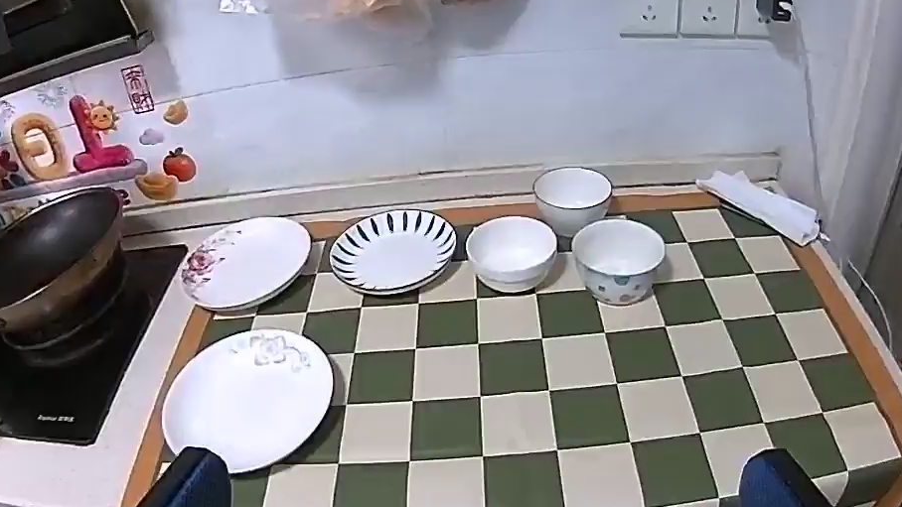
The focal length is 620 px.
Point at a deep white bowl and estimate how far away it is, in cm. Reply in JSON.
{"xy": [574, 196], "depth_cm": 87.0}
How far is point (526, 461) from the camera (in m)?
0.597
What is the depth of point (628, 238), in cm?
78.1
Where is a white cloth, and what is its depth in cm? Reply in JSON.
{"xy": [784, 214], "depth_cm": 82.7}
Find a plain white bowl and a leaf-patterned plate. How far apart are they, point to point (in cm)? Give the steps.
Plain white bowl: pixel (508, 250), depth ≈ 80.1 cm
Leaf-patterned plate: pixel (397, 250), depth ≈ 88.1 cm
Difference in the image plane ≈ 15.6 cm
Depth difference = 88.1 - 80.1 = 8.0 cm
Total distance = sqrt(difference in the image plane^2 + depth difference^2) = sqrt(15.6^2 + 8.0^2) = 17.5 cm
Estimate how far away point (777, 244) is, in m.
0.820
